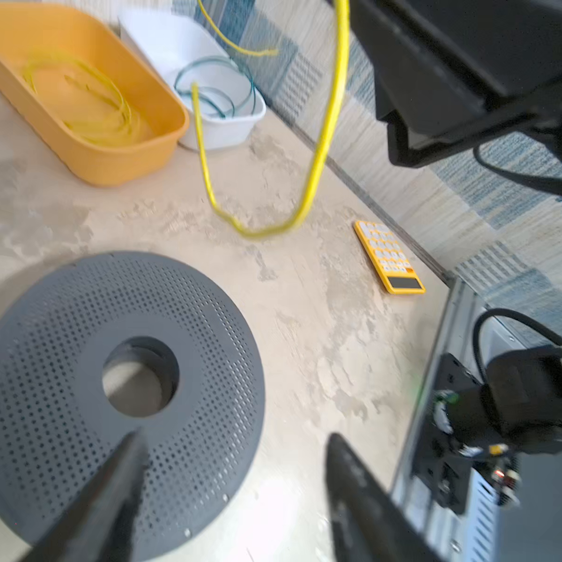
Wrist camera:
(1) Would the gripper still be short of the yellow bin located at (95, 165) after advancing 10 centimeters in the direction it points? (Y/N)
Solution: Y
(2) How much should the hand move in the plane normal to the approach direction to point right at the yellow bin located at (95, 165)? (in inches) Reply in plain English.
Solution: To center the yellow bin located at (95, 165) on the tool axis, the gripper moves 5.8 inches to the left and 1.2 inches up.
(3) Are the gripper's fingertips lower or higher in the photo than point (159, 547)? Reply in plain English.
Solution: The gripper's fingertips are higher in the photo.
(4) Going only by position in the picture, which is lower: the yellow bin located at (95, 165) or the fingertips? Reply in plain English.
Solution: The fingertips are lower in the picture.
